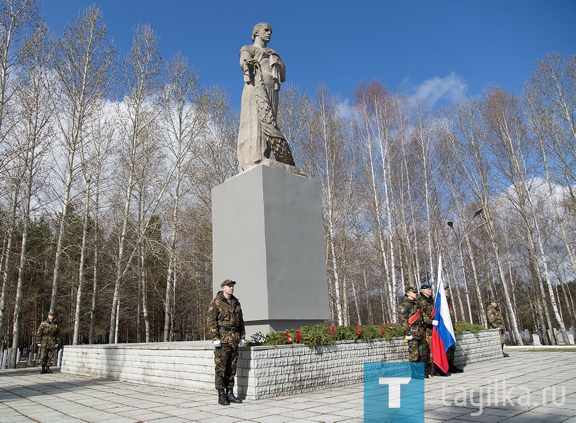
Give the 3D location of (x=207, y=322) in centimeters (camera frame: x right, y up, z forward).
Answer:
(-114, -156, 563)

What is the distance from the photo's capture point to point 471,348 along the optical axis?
31.9ft

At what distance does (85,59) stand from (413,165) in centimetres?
1846

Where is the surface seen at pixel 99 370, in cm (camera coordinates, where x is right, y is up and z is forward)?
(-462, -389, 977)

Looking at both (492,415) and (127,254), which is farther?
(127,254)

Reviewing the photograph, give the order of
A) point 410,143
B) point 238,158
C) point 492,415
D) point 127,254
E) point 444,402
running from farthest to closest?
point 410,143
point 127,254
point 238,158
point 444,402
point 492,415

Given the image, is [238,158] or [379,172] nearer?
[238,158]

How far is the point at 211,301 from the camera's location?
5.66 meters

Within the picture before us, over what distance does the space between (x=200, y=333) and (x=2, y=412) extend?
23.1 meters

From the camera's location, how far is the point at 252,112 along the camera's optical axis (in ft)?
25.8

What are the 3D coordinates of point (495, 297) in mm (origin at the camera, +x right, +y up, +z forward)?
(14323, -5956, 27625)

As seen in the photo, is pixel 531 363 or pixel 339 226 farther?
pixel 339 226

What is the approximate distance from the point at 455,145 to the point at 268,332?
72.8 feet

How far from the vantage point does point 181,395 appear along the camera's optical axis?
5.99 meters

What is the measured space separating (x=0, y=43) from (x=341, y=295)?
18.9m

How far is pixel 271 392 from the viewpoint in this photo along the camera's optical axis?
18.0ft

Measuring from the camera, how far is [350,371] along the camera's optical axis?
6.65 metres

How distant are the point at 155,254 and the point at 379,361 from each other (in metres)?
13.1

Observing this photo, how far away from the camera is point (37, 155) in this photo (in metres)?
15.9

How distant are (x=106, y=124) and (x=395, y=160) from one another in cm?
1617

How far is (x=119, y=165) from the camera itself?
65.4 ft

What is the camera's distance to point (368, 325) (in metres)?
7.66

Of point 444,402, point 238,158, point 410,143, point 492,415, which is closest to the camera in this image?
point 492,415
